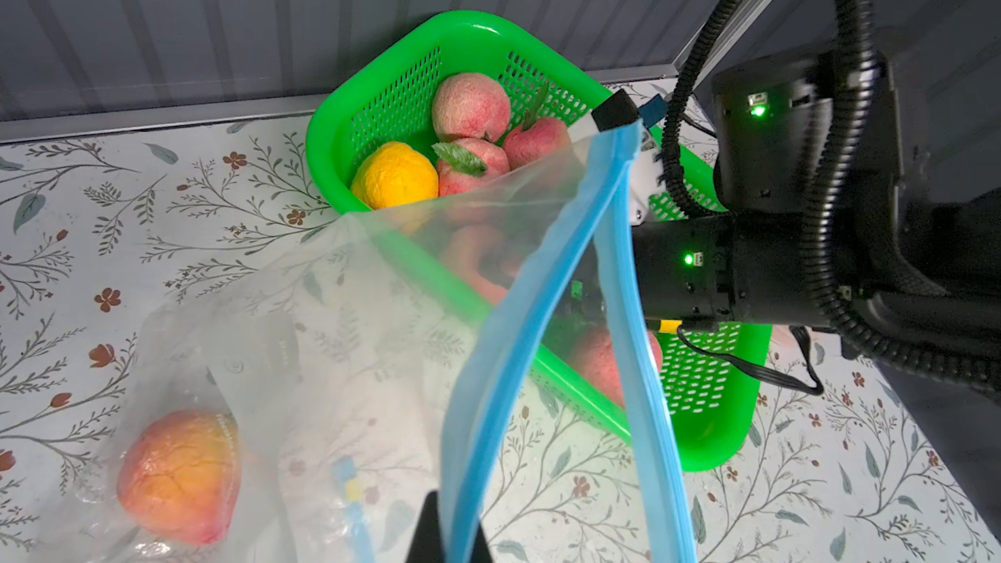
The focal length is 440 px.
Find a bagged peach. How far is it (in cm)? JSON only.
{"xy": [179, 474], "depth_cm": 25.6}
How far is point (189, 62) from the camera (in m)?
0.380
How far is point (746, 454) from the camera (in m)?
0.407
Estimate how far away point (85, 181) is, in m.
0.353
